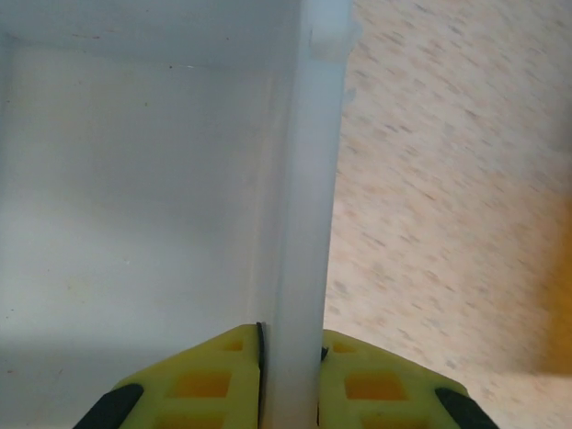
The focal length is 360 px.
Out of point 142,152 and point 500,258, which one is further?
point 500,258

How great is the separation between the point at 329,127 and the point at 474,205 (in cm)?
15.3

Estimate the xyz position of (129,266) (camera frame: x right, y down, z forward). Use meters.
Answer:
(-0.060, 0.020, 0.136)

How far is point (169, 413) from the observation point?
5.6 centimetres

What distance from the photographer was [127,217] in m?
0.14

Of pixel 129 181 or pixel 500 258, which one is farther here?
pixel 500 258

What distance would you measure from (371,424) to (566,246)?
0.717ft

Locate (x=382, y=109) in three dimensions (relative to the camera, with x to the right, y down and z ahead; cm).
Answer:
(4.8, -5.2, 17.9)

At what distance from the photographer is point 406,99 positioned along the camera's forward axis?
18.3 centimetres

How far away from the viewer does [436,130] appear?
0.19m

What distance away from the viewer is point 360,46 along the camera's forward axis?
177 millimetres

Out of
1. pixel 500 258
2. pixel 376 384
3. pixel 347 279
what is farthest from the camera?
pixel 500 258

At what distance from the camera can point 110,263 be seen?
0.442 feet

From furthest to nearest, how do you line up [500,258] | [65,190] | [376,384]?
[500,258] → [65,190] → [376,384]

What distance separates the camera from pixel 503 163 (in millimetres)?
201

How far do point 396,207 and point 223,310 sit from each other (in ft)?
0.32

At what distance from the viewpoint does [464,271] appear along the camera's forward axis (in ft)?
0.63

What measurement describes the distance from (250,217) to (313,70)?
81mm

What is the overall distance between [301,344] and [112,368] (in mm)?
102

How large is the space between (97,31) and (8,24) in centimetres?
3.4

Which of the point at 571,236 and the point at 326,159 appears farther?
the point at 571,236

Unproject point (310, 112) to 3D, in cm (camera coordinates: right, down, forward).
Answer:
(0.5, -2.1, 7.3)

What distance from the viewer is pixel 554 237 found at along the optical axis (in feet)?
0.69
